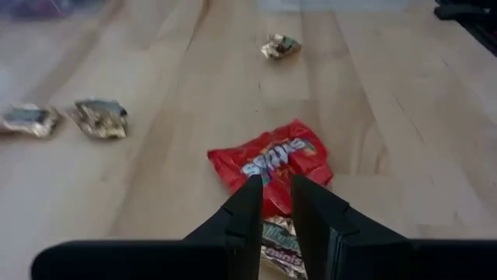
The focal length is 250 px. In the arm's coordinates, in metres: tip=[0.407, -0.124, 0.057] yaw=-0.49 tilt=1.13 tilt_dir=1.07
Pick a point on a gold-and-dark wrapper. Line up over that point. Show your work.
Gold-and-dark wrapper: at (279, 241)
Spot straight below the gripper: (267, 226)
Error right in the picture ~ 0.005 m
Error up in the picture ~ -0.007 m
Picture right, in the arm's axes = (cos(yaw), sin(yaw)) = (cos(-0.49), sin(-0.49)) = (0.882, -0.471)
Picture up, in the arm's axes = (-sin(yaw), cos(yaw)) = (0.471, 0.882)
Move = error right * picture right + error up * picture up = 0.005 * (0.882, -0.471) + (-0.007) * (0.471, 0.882) = (0.001, -0.009) m
Target = tip + move = (0.407, -0.124) + (0.001, -0.009) = (0.408, -0.133) m
Length of the move = sqrt(0.001**2 + (-0.009)**2) = 0.009 m
Already lined up (within 0.02 m)? 0.009 < 0.02, so yes
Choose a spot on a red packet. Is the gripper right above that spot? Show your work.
Red packet: at (273, 161)
Spot straight below the gripper: (267, 226)
Error right in the picture ~ 0.005 m
Error up in the picture ~ 0.040 m
Picture right, in the arm's axes = (cos(yaw), sin(yaw)) = (cos(-0.49), sin(-0.49)) = (0.882, -0.471)
Picture up, in the arm's axes = (-sin(yaw), cos(yaw)) = (0.471, 0.882)
Move = error right * picture right + error up * picture up = 0.005 * (0.882, -0.471) + 0.040 * (0.471, 0.882) = (0.023, 0.033) m
Target = tip + move = (0.407, -0.124) + (0.023, 0.033) = (0.430, -0.091) m
Length of the move = sqrt(0.023**2 + 0.033**2) = 0.040 m
Lined up (within 0.02 m)? 0.040 >= 0.02, so no
